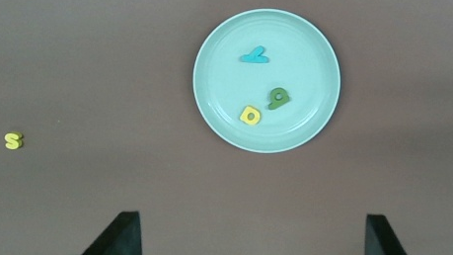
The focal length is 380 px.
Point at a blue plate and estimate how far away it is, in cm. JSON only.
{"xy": [266, 74], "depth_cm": 53.3}
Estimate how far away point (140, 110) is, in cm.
55.0
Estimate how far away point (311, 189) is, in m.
0.574
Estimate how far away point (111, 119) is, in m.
0.553
